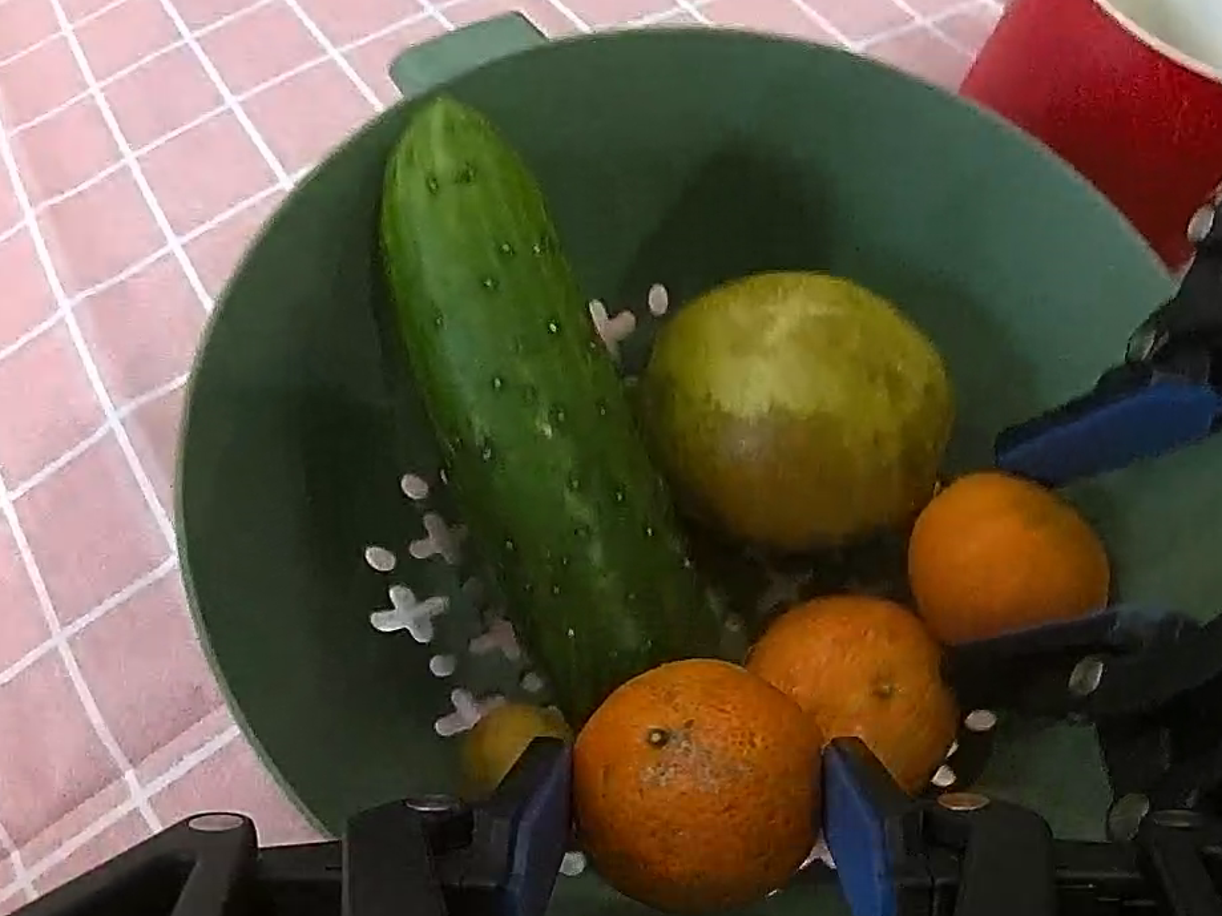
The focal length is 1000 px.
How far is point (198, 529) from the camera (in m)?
0.145
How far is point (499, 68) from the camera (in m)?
0.189
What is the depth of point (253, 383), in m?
0.167
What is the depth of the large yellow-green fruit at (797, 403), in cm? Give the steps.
Actual size ≈ 5.9 cm
Edge pixels: (759, 273), (839, 546)
Size in the image = √((839 − 759)² + (546 − 273)²) = 284 px
Distance from the camera = focal length × actual size ÷ size in the image = 1000 × 5.9 ÷ 284 = 20.8 cm
